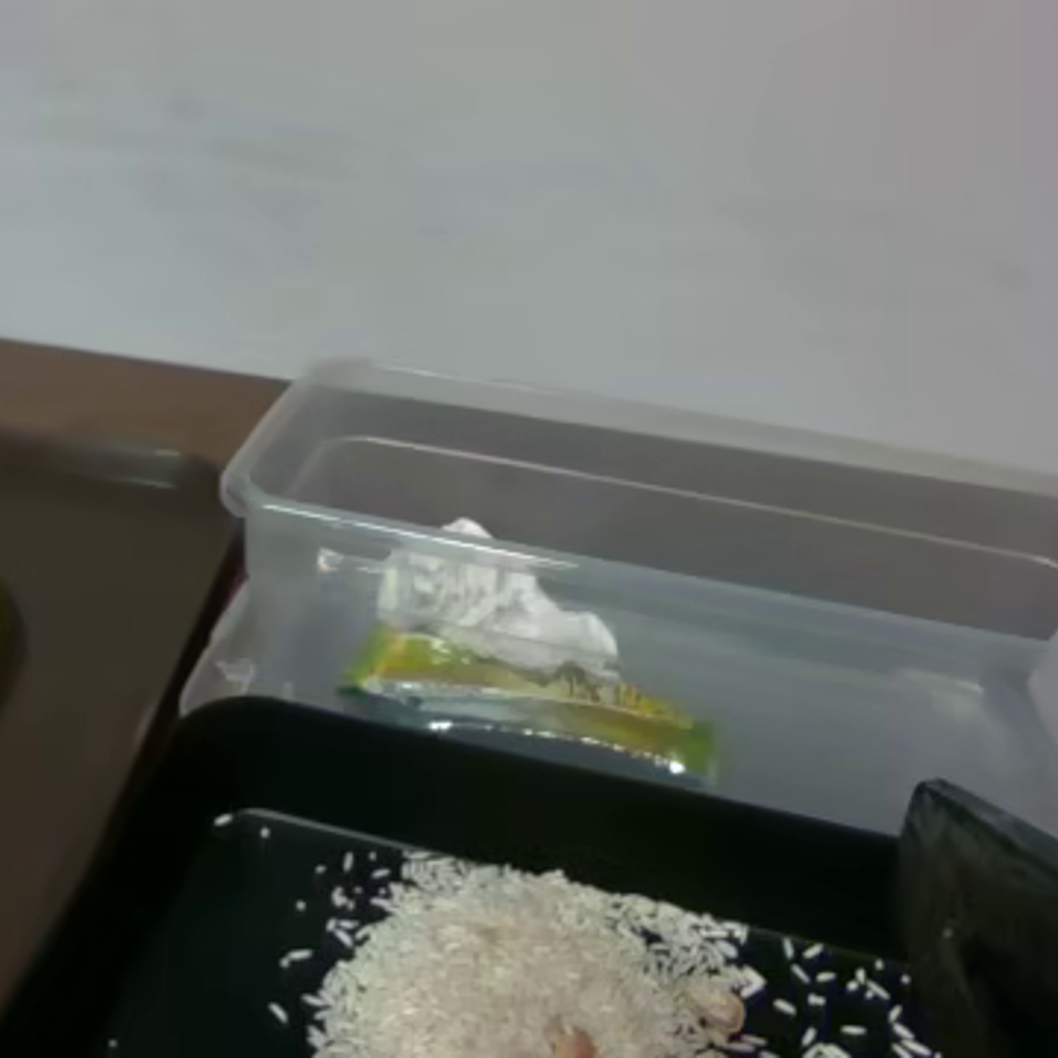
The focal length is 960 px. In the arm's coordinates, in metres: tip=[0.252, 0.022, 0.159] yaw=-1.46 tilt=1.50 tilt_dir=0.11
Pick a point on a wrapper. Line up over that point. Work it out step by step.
Wrapper: pixel (533, 697)
Where the gripper would land: below the image
Offset right in the image ≈ 0.055 m
Offset up in the image ≈ 0.201 m
Image right, in the arm's axes = (cos(yaw), sin(yaw)) = (cos(-1.46), sin(-1.46)) = (0.111, -0.994)
Image up, in the arm's axes = (-sin(yaw), cos(yaw)) = (0.994, 0.111)
Move = offset right · image right + offset up · image up = 0.055 · (0.111, -0.994) + 0.201 · (0.994, 0.111) = (0.206, -0.032) m
Goal = tip + move = (0.252, 0.022) + (0.206, -0.032) = (0.458, -0.010) m
Distance to move = √(0.206² + (-0.032)²) = 0.208 m
Lined up already (within 0.02 m)? 0.208 ≥ 0.02, so no
